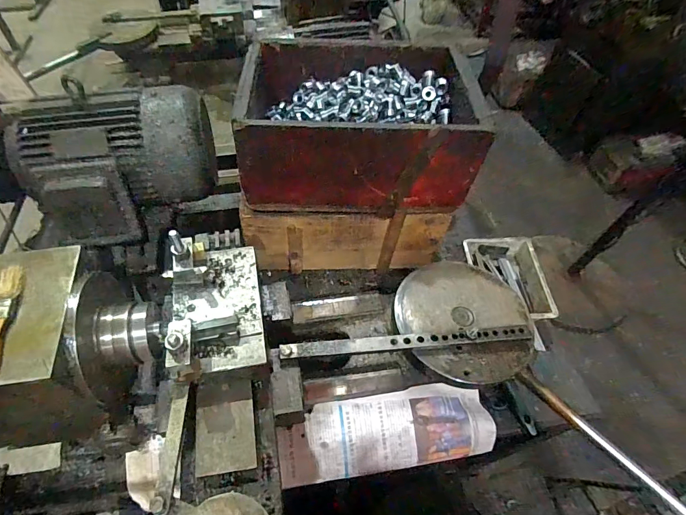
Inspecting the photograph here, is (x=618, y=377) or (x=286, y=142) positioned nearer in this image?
(x=286, y=142)

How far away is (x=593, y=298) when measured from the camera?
1719 millimetres

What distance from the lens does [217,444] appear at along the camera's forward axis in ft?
1.354

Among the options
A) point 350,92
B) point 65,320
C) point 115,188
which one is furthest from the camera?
point 350,92

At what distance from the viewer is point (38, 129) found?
1.788 feet

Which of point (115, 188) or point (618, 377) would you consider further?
point (618, 377)

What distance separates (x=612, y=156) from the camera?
205.0 centimetres

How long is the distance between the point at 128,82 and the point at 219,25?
43.9 centimetres

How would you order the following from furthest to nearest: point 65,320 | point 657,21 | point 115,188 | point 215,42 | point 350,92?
point 657,21
point 215,42
point 350,92
point 115,188
point 65,320

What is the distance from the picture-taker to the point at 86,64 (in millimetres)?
1145

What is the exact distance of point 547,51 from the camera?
244.6 cm

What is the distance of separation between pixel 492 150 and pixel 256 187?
7.758ft

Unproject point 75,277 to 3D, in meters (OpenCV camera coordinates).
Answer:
(-0.285, 0.021, 0.376)

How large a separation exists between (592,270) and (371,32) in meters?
1.353

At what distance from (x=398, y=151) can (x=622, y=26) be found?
190.8 centimetres

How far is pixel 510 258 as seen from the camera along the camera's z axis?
2.609 ft

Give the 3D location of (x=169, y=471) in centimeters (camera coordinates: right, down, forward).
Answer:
(-18.5, 22.7, 37.7)

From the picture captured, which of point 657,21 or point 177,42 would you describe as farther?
point 657,21

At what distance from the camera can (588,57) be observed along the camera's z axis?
2098 mm

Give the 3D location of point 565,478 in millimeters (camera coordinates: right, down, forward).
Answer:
(616, 623, 1118)

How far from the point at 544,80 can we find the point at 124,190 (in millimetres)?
2526

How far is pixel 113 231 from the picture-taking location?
1.852 feet

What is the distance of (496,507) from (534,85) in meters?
2.195
